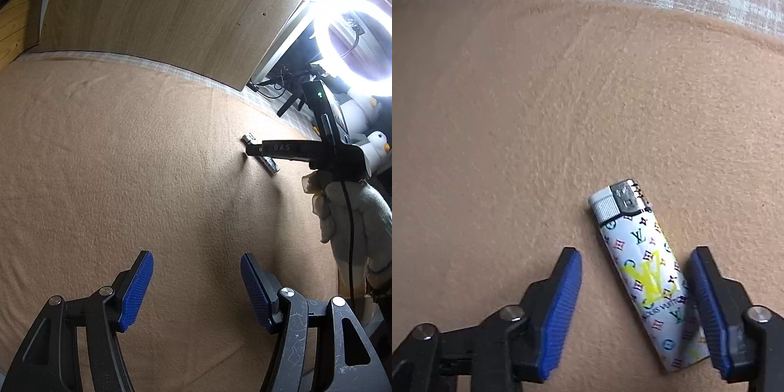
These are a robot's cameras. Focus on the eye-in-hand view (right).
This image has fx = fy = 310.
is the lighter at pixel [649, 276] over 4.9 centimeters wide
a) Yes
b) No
b)
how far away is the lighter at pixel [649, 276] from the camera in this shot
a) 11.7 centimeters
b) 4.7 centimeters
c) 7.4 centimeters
a)
